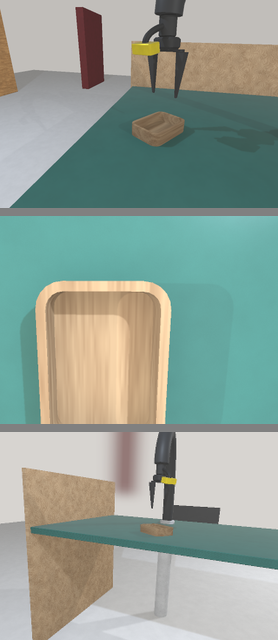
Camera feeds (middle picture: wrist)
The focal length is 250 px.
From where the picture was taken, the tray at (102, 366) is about 0.21m away.
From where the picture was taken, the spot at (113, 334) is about 0.21m away.
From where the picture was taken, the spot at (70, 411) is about 0.22m away.
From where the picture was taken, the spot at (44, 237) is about 0.20m away.
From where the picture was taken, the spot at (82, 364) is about 0.21m away.
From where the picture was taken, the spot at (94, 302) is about 0.21m away.
